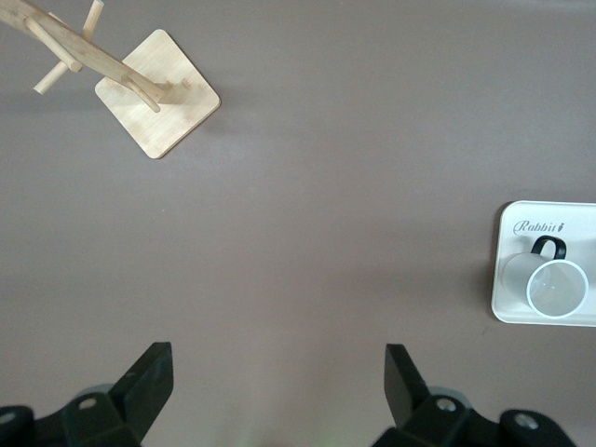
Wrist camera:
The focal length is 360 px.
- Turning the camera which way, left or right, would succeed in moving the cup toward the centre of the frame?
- Right.
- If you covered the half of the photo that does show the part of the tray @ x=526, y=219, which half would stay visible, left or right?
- Left.
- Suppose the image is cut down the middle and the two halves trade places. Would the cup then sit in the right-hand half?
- No.
